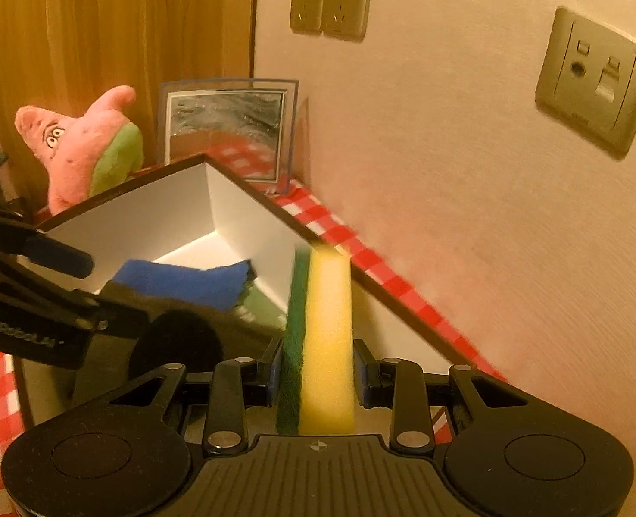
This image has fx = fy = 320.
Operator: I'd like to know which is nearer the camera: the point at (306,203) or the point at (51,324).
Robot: the point at (51,324)
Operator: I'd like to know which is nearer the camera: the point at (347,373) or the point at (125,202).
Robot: the point at (347,373)
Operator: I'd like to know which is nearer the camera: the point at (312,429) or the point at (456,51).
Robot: the point at (312,429)
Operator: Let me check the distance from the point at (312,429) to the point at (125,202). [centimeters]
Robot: 30.7 centimeters
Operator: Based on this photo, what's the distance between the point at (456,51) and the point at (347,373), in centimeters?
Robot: 27.6 centimeters
